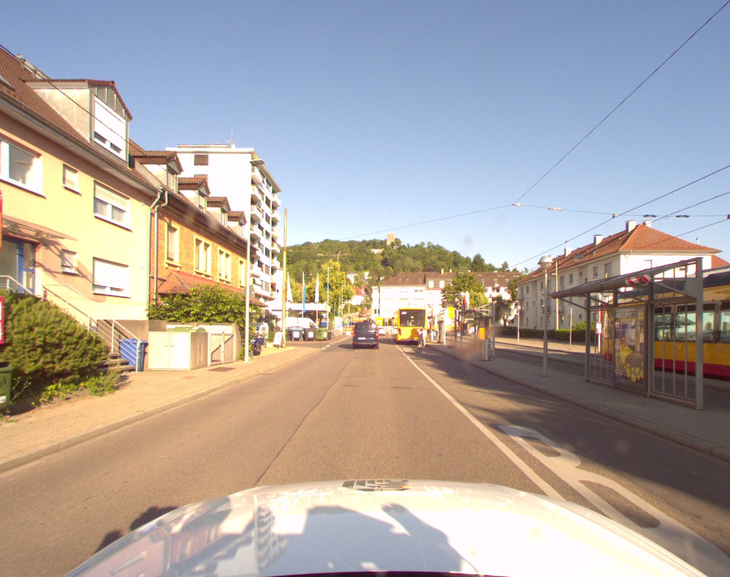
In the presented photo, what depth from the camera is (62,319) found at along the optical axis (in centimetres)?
771

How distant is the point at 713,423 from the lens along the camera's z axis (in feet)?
19.7

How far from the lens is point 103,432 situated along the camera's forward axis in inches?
242

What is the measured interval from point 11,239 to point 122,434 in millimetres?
9341

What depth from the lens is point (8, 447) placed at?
16.6 ft

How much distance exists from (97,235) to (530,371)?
16464mm

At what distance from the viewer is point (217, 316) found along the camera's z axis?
17510mm

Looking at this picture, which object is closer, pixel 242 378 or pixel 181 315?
pixel 242 378

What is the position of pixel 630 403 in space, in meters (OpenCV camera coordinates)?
(5.30, 2.26, 7.80)

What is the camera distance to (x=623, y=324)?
30.7 feet

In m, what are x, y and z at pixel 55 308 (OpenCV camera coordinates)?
(-5.98, 0.40, 7.87)

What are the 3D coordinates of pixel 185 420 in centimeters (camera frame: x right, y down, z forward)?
(-318, 233, 702)

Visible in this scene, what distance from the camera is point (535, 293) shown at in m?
71.4

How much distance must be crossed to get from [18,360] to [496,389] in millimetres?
9949

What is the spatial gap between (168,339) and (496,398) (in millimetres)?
10076

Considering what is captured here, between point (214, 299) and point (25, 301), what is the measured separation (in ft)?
35.6

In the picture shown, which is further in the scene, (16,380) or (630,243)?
(630,243)

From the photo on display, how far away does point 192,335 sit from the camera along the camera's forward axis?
527 inches

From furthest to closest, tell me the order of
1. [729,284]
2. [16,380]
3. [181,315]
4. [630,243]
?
[630,243]
[181,315]
[729,284]
[16,380]

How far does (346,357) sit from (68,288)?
12583 millimetres

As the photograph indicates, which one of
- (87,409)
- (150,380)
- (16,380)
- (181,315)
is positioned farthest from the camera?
(181,315)

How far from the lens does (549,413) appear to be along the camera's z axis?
7266 mm

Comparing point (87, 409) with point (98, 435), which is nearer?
point (98, 435)
